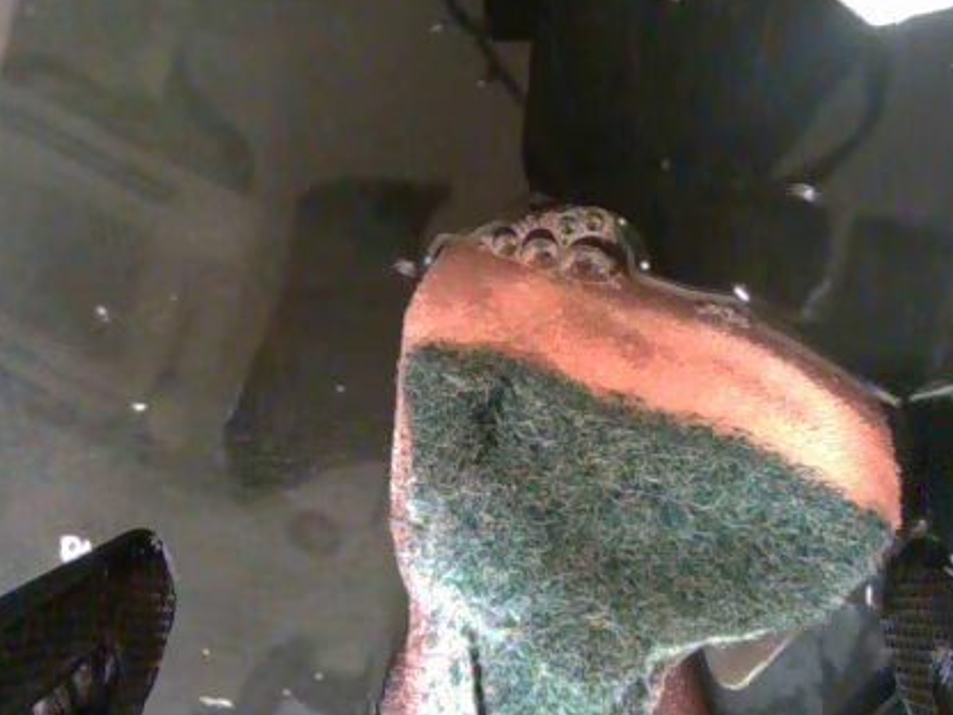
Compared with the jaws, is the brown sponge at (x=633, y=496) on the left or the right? right
